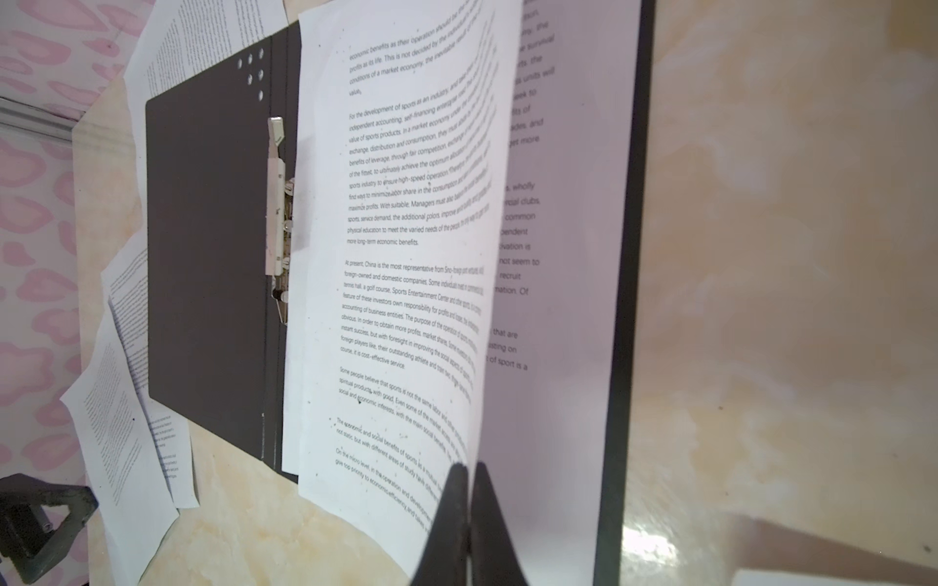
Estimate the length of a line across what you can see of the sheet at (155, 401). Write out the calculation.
Real span ≈ 30.4 cm
Endpoints: (121, 249), (179, 507)
Span in pixels = √((179 − 121)² + (507 − 249)²) = 264 px
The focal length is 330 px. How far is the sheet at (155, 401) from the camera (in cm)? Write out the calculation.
Distance = focal length × real span ÷ span in pixels = 330 × 30.4 ÷ 264 = 38.0 cm
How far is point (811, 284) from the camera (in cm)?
10.4
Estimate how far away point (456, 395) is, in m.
0.17
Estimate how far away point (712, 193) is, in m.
0.12
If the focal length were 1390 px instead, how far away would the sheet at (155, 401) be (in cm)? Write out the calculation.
Distance = focal length × real span ÷ span in pixels = 1390 × 30.4 ÷ 264 = 160.1 cm
